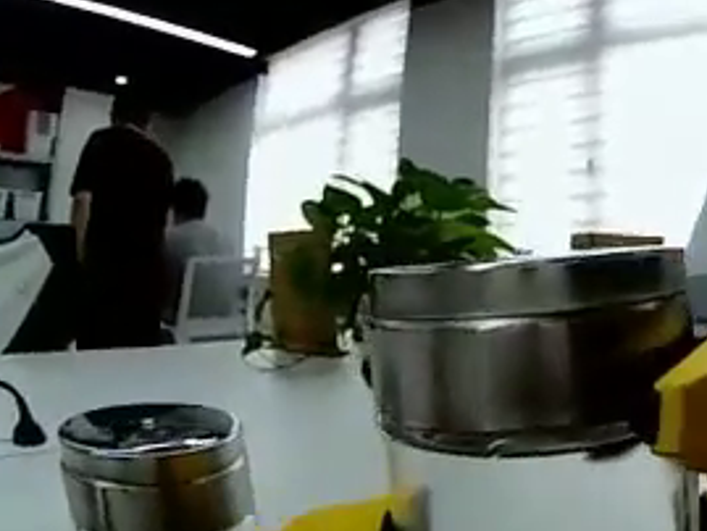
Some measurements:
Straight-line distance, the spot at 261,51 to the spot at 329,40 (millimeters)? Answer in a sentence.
The real-world distance between the spot at 261,51 and the spot at 329,40 is approximately 792 mm.
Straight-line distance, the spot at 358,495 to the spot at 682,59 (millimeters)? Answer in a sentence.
The real-world distance between the spot at 358,495 and the spot at 682,59 is approximately 2425 mm.
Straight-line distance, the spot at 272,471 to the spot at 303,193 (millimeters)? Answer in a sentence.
The real-world distance between the spot at 272,471 and the spot at 303,193 is approximately 3544 mm.
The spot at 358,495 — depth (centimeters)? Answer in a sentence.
The camera is separated from the spot at 358,495 by 39.2 cm.
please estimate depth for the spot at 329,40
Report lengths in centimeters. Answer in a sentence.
From the viewpoint of this photo, the spot at 329,40 is 384.3 cm away.
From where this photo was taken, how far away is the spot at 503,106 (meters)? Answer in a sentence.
Relative to the camera, the spot at 503,106 sits at a depth of 2.713 m.
